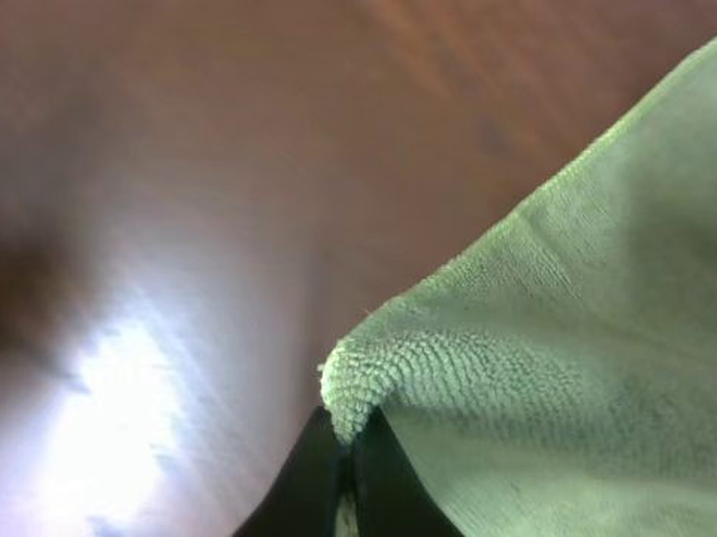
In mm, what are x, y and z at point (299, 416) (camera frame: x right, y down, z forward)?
(-23, 58, 189)

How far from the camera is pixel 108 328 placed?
0.193 m

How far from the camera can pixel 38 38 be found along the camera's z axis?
204 millimetres

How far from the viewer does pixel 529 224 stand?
0.192m

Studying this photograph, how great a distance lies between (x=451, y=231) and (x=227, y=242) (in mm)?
90

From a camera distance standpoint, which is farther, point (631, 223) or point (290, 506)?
point (631, 223)

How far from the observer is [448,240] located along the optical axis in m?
0.194

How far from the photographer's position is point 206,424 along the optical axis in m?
0.189

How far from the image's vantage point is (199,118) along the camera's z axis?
0.200 metres

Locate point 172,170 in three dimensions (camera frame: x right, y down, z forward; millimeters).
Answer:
(-77, -41, 198)

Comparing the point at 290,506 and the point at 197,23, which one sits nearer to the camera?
the point at 290,506

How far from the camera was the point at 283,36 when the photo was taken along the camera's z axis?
20.2cm

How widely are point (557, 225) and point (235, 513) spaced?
0.169m

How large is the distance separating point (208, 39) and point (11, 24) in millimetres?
89

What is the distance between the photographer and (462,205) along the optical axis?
0.195 meters

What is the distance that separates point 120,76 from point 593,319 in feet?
0.714

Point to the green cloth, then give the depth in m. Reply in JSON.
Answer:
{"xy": [614, 343], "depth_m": 0.185}
